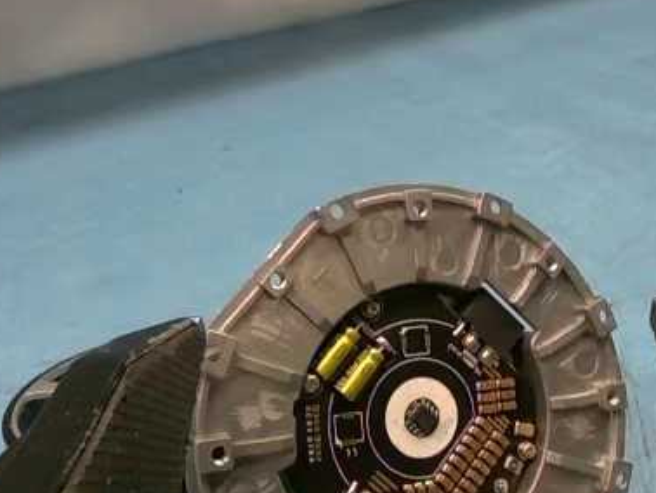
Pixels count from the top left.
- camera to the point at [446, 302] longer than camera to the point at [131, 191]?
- no
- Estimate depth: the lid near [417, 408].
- The depth is 13.7 centimeters.
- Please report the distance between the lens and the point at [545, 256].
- Somewhere near 14.4 centimeters.
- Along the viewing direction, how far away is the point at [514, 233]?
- The point at [514, 233] sits about 14.6 centimeters away.
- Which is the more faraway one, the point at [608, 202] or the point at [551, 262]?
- The point at [608, 202].
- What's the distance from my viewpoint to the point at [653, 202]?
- Roughly 32.7 centimeters.
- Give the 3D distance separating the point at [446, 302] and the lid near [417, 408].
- The distance is about 2.3 centimeters.
